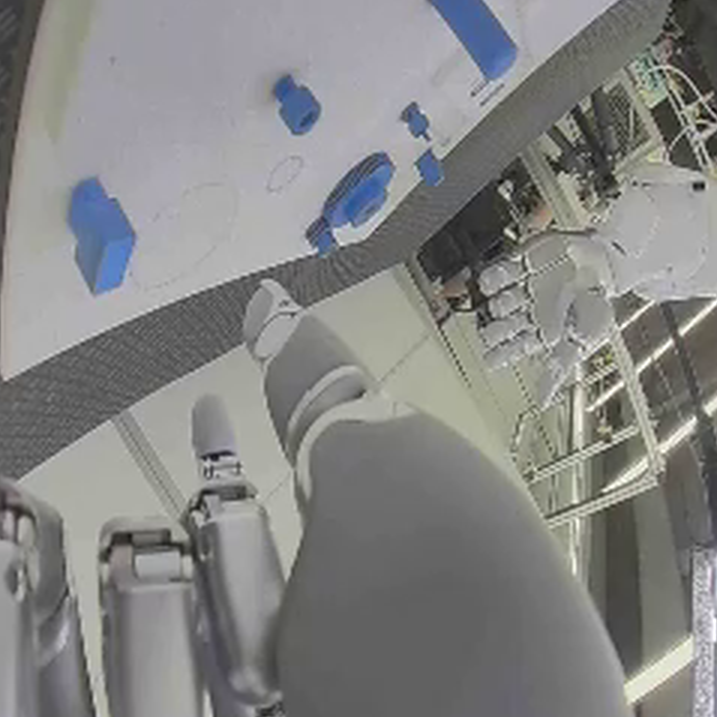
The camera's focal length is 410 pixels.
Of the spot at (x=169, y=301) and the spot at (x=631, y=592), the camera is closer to the spot at (x=169, y=301).
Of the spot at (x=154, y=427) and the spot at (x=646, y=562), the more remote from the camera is the spot at (x=646, y=562).
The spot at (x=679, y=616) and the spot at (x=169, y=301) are 9.5 feet apart.
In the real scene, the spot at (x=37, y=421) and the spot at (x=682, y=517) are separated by 10.8 feet, point to point.
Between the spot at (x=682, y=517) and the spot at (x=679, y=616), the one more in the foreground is the spot at (x=679, y=616).
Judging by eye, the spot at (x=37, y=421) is 0.7 feet from the camera.
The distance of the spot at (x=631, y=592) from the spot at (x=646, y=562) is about 0.7 feet.
